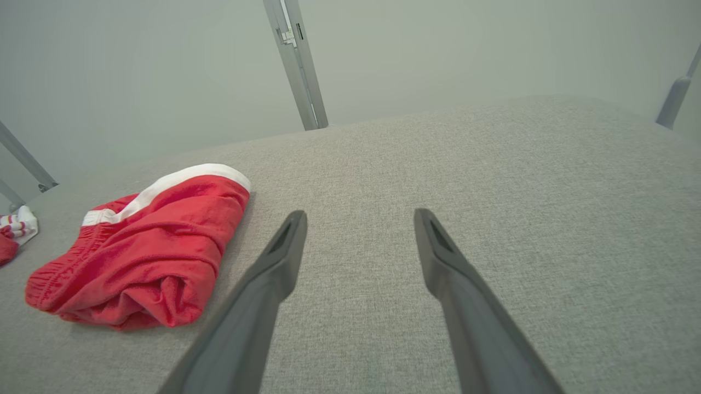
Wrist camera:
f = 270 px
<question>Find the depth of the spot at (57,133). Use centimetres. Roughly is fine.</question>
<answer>82 centimetres.</answer>
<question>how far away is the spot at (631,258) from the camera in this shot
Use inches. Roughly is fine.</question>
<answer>7 inches.</answer>
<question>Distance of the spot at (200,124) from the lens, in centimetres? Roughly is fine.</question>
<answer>79 centimetres.</answer>
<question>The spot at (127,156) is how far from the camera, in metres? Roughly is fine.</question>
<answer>0.87 metres.</answer>
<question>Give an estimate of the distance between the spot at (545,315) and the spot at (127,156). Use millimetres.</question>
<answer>1119 millimetres.</answer>
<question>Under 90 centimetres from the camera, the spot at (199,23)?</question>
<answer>Yes.</answer>
